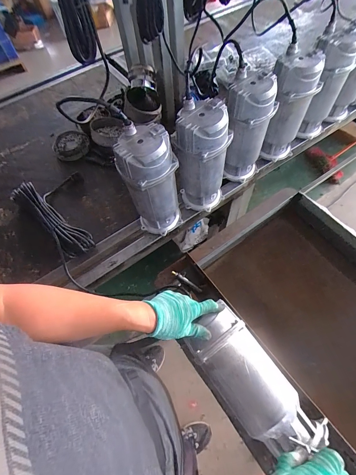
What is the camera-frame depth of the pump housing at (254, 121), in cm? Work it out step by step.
Edges: (253, 73), (248, 178)
Real span parallel to the image plane ≈ 30.5 cm
Apparent span = √((253 − 248)² + (178 − 73)²) = 105 px
Focal length ≈ 250 px
Depth = focal length × real span ÷ apparent span = 250 × 30.5 ÷ 105 = 72.6 cm
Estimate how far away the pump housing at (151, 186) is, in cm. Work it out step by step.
Edges: (131, 122), (171, 230)
Real span parallel to the image plane ≈ 30.4 cm
Apparent span = √((171 − 131)² + (230 − 122)²) = 115 px
Depth = focal length × real span ÷ apparent span = 250 × 30.4 ÷ 115 = 66.1 cm
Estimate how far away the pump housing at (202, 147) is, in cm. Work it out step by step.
Edges: (202, 100), (202, 210)
Real span parallel to the image plane ≈ 30.4 cm
Apparent span = 210 − 100 = 110 px
Depth = focal length × real span ÷ apparent span = 250 × 30.4 ÷ 110 = 69.1 cm
